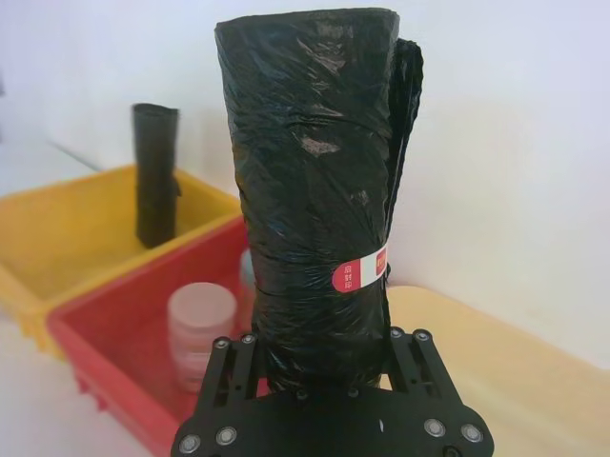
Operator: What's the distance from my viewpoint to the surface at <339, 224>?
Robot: 10.9 centimeters
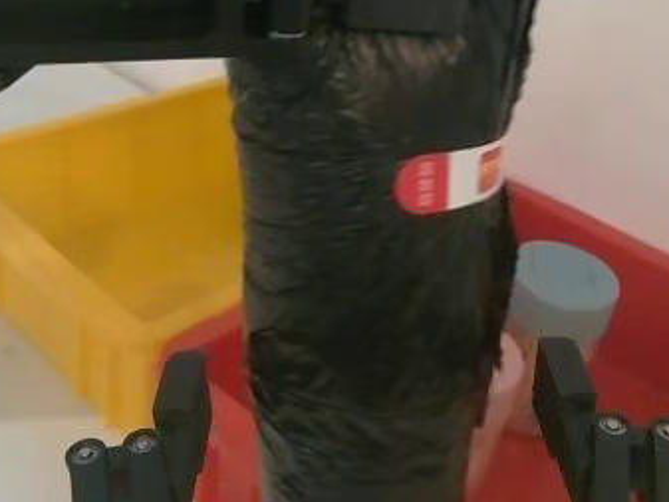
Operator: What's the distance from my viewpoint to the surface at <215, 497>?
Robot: 29.3 centimeters
